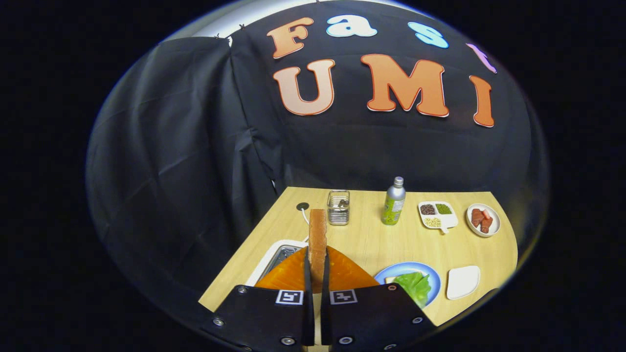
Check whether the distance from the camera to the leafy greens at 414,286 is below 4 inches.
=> Nope
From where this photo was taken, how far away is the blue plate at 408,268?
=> 12.5 inches
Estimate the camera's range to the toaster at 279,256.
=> 11.1 inches
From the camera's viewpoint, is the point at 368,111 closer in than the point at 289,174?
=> Yep
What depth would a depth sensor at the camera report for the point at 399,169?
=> 26.9 inches
